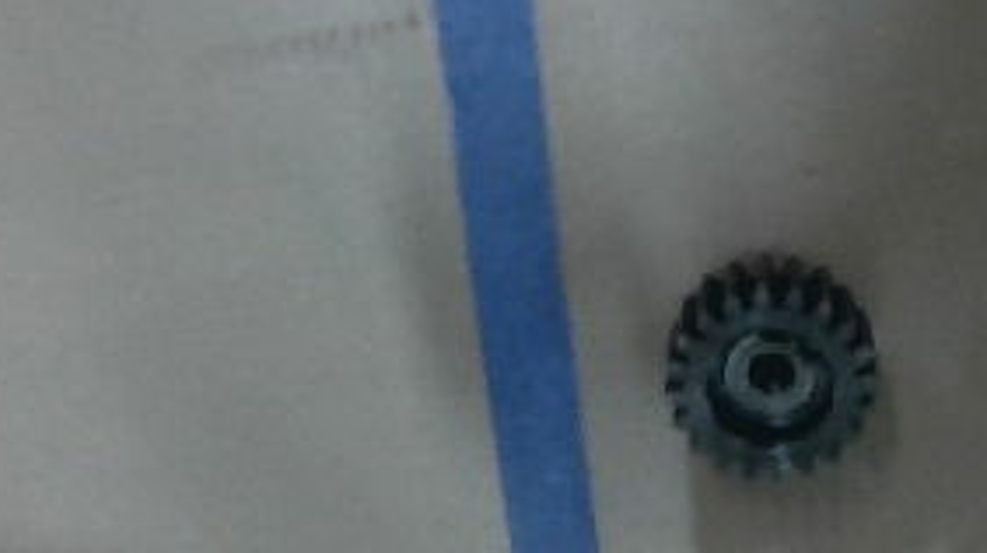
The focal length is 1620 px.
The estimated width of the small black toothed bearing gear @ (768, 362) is 2.2 cm.
